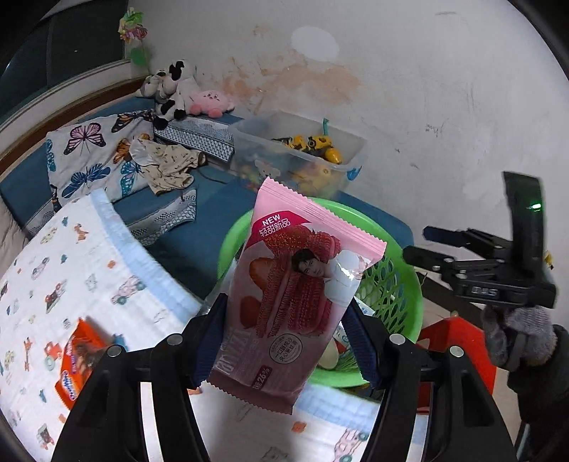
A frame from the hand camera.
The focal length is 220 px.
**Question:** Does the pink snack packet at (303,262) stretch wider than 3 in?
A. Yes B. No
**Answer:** B

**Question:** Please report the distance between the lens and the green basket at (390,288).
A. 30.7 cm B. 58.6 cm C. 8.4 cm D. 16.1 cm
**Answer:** A

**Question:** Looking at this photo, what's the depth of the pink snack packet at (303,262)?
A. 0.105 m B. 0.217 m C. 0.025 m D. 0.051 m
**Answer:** A

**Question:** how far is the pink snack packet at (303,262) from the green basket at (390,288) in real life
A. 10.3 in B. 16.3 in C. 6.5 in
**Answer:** A

